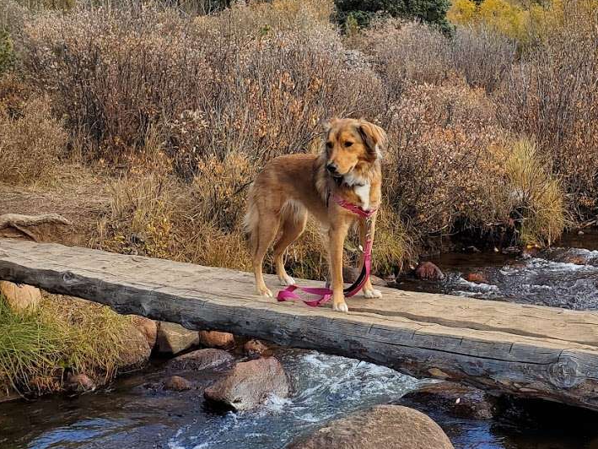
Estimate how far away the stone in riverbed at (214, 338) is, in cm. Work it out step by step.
Endpoints: (198, 337), (235, 341)
Physical size: about 36.6 cm
Apparent size = sqrt((235 - 198)^2 + (341 - 337)^2) = 37 px
Focal length: about 760 px
Depth = focal length * physical size / apparent size = 760 * 36.6 / 37 = 751.8 cm
